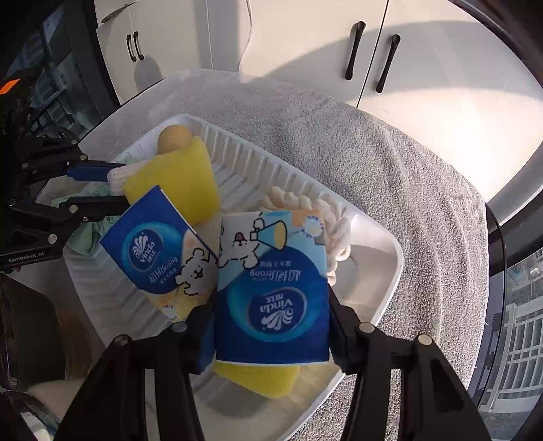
Were the photo reflected across its horizontal midline, where would the yellow sponge at pixel (183, 173) end up, right or left? Answer: left
Applying a synthetic depth-of-field filter focused right near the lens, which would lose less detail, the yellow sponge at pixel (183, 173) or the tissue pack at pixel (272, 287)? Answer: the tissue pack
With x increasing rightward in the image, would sorting the list [the yellow sponge at pixel (183, 173), the tissue pack at pixel (272, 287)] by descending x leave it unchanged? Answer: no
Is `depth(the tissue pack at pixel (272, 287)) - depth(the yellow sponge at pixel (183, 173))` positive or negative? Answer: negative
